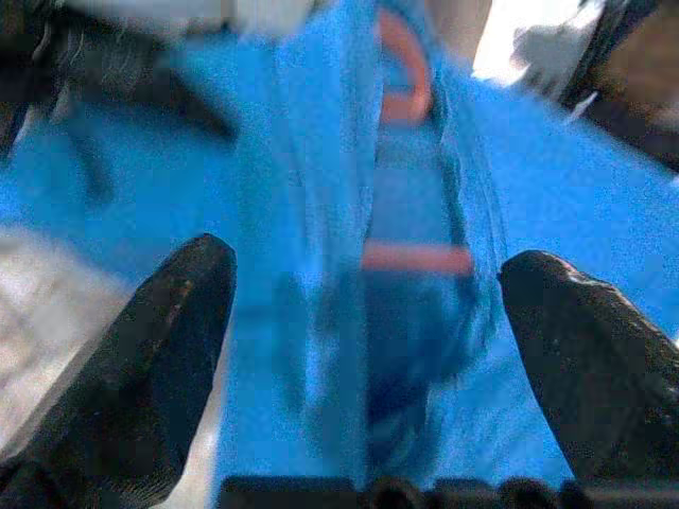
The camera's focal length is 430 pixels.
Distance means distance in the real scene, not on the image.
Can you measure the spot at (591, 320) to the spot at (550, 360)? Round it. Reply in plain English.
The spot at (591, 320) and the spot at (550, 360) sit about 2 cm from each other.

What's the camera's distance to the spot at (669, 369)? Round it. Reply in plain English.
The image puts the spot at (669, 369) at a depth of 6 cm.

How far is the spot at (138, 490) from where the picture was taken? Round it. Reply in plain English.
The z-distance from the camera to the spot at (138, 490) is 6 cm.

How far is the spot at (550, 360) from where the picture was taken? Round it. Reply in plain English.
In camera coordinates, the spot at (550, 360) has a depth of 9 cm.

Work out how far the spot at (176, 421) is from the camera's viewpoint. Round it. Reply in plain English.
The spot at (176, 421) lies at roughly 7 cm from the camera.

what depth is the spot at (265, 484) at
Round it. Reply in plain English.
The camera sees the spot at (265, 484) at a depth of 6 cm.

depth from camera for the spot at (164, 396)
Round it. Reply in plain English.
The spot at (164, 396) lies at roughly 7 cm from the camera.

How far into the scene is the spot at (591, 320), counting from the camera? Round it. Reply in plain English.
Measured from the camera, the spot at (591, 320) is 7 cm away.

